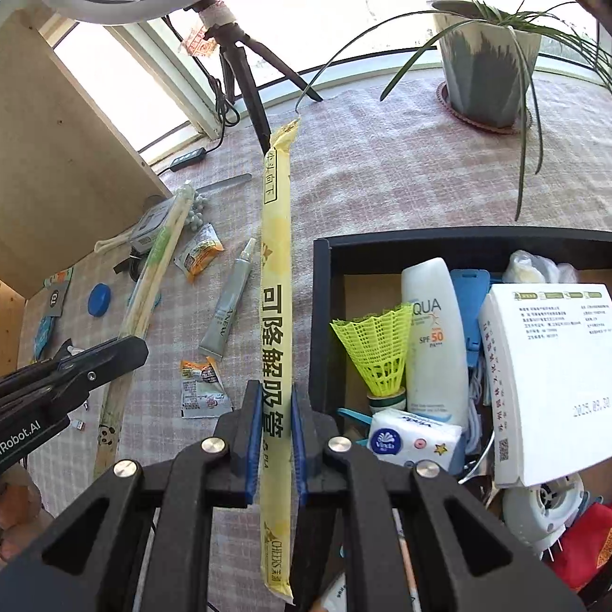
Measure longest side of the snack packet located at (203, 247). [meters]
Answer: 0.055 m
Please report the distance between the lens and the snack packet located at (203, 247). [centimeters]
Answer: 30.1 cm
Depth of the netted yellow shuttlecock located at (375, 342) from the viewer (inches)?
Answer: 6.5 in
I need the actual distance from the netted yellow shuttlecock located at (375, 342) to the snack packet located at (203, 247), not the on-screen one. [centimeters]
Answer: 21.3 cm
